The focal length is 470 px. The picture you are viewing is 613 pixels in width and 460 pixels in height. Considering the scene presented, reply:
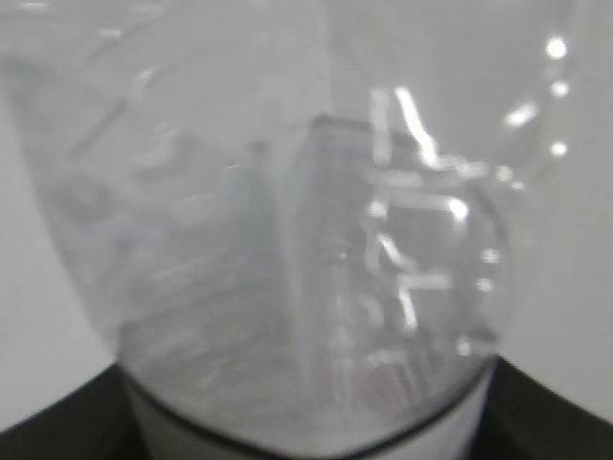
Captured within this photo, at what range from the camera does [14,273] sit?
1.043 ft

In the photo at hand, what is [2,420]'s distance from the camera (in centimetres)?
29.8

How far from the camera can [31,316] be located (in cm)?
31.0

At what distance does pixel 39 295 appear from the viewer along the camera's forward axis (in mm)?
313

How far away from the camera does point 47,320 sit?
310mm

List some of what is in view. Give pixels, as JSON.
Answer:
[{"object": "bottle", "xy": [288, 241]}]
